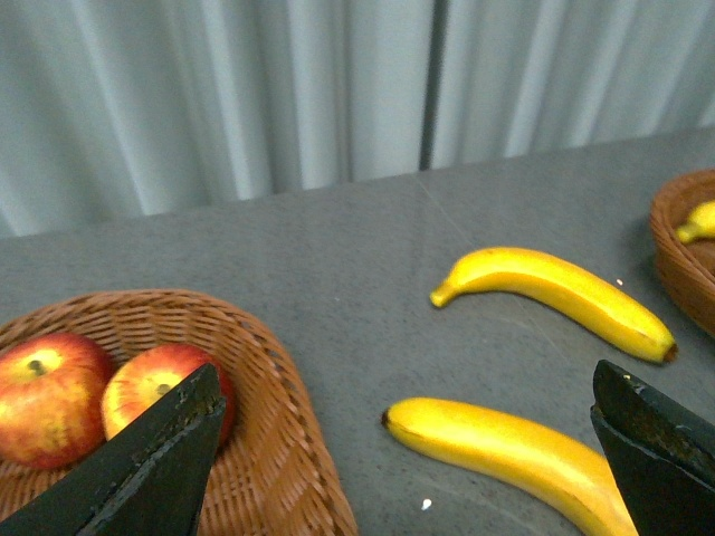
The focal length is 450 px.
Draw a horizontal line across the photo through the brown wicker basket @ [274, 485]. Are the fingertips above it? Yes
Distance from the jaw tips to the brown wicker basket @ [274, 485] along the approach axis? Approx. 7.8 centimeters
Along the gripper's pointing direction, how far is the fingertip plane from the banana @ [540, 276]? Approx. 25.7 centimeters
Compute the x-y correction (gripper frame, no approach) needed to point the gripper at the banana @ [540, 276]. 15.1 centimeters to the right, 12.6 centimeters down
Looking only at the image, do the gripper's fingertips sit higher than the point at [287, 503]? Yes
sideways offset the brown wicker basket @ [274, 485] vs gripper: 5.5 centimeters to the left
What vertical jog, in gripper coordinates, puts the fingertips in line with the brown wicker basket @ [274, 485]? 15.6 centimeters down
